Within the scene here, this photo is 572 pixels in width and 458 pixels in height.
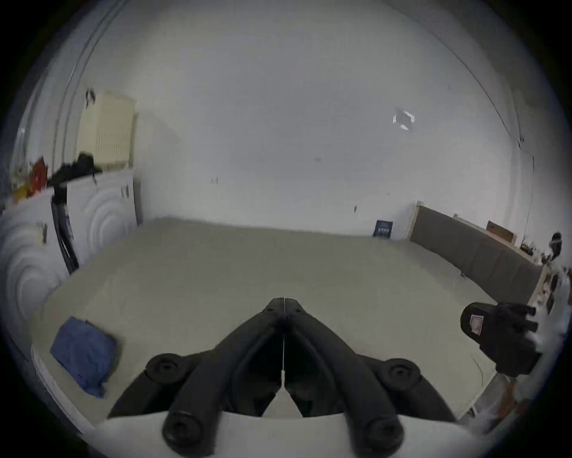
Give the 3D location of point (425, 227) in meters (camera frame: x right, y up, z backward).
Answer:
(1.085, 0.014, -1.031)

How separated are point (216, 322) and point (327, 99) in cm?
128.6

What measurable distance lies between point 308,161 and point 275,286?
0.81 metres

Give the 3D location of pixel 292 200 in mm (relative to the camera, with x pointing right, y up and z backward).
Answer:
(38, 190, -1099)

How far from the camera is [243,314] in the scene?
406 mm

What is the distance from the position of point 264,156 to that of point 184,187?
580 millimetres

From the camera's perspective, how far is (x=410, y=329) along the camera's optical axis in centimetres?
37.0

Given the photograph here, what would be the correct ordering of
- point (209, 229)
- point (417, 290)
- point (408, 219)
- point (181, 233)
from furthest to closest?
1. point (408, 219)
2. point (209, 229)
3. point (181, 233)
4. point (417, 290)

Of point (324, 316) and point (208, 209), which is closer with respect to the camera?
point (324, 316)

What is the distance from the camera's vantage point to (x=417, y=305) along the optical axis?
46.9 centimetres

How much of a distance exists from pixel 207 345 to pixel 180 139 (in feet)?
3.82

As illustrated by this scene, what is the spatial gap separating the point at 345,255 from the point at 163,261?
33.02 inches

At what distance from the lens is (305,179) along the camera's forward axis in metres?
1.06

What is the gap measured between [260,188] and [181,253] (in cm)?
62.4

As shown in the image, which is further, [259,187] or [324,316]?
[259,187]

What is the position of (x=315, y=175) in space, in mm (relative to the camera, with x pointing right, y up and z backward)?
(191, 355, -1055)

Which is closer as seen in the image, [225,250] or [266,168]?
[225,250]

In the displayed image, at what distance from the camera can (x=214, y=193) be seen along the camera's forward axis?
1.03 m

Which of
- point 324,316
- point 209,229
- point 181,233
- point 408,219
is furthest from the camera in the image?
point 408,219

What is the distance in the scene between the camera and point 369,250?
3.041 ft

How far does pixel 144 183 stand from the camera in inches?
36.83

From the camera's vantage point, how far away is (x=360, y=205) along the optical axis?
1.16 meters

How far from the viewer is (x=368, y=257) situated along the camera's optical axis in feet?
2.72
